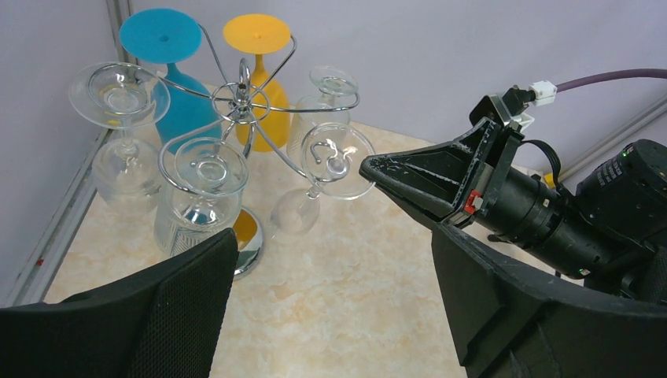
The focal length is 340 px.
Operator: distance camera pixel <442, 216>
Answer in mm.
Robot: 270 mm.
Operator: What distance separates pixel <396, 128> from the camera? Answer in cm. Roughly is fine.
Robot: 91 cm or so.
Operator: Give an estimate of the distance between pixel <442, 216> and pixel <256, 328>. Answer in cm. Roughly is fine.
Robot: Looks like 39 cm.
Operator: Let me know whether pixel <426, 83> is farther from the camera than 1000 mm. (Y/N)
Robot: N
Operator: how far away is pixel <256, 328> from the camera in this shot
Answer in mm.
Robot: Pixel <256, 328> sits about 527 mm away.
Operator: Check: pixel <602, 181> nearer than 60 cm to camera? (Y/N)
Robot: Y
